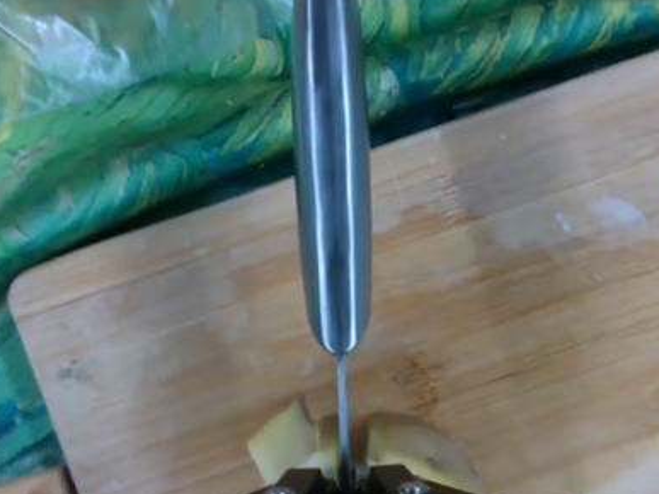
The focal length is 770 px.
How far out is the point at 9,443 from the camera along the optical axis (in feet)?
0.982

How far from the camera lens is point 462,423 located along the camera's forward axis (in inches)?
11.06

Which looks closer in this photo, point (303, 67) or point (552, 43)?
point (303, 67)

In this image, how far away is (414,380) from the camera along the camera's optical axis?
0.283m

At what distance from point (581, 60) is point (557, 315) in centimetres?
9.5

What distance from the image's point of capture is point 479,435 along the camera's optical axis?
0.281m

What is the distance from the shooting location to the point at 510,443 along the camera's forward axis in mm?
281

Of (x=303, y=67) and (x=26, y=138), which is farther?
(x=26, y=138)

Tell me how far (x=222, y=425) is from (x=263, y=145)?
0.340 feet

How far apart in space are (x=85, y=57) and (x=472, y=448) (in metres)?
0.209

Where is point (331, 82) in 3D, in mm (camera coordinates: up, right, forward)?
(33, 0, 156)

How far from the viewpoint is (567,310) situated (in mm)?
282

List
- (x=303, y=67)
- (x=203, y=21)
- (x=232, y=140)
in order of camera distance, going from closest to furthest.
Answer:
(x=303, y=67)
(x=232, y=140)
(x=203, y=21)

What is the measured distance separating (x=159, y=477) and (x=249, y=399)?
44mm

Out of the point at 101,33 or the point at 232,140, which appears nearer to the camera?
the point at 232,140

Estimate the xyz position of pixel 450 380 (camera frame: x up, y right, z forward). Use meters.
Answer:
(-0.050, 0.045, 0.283)

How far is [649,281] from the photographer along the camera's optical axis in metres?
0.281

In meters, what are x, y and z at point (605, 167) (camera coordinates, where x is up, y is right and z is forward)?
(0.029, 0.102, 0.283)

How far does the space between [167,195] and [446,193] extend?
0.102m

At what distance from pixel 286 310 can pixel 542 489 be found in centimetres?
11.6

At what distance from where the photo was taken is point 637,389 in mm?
280

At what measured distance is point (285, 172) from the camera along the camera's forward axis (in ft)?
0.964

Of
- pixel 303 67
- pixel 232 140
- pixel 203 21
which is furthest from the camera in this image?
pixel 203 21
